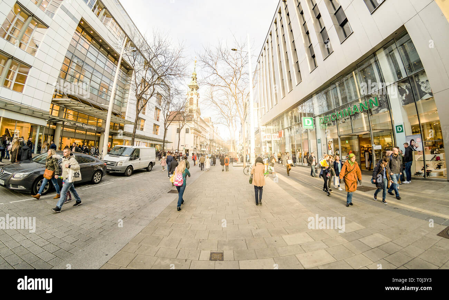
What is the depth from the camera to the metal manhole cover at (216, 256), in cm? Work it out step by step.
Edges: (209, 256), (223, 256)
Real span across the line of sight: about 25.0 cm
Apparent span = 223 - 209 = 14 px
Focal length: about 150 px
Depth = focal length * real span / apparent span = 150 * 25.0 / 14 = 267.9 cm
